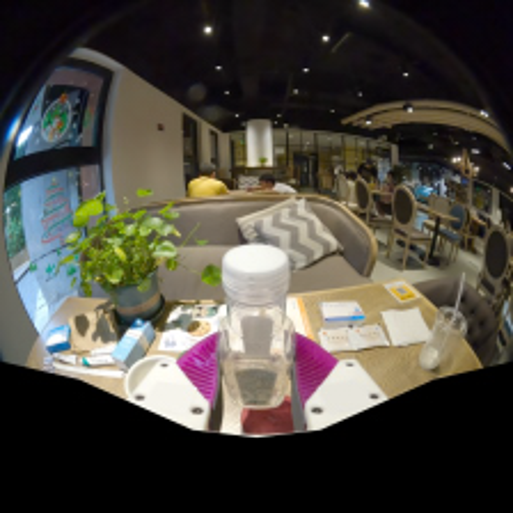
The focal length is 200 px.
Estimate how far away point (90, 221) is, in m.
1.194
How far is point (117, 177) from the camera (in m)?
1.365
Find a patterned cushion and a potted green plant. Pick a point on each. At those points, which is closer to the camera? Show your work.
Patterned cushion: pixel (296, 230), depth ≈ 112.0 cm
Potted green plant: pixel (120, 253), depth ≈ 28.8 cm
Comparison: 28.8 < 112.0
Closer: potted green plant
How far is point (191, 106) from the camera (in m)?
2.935
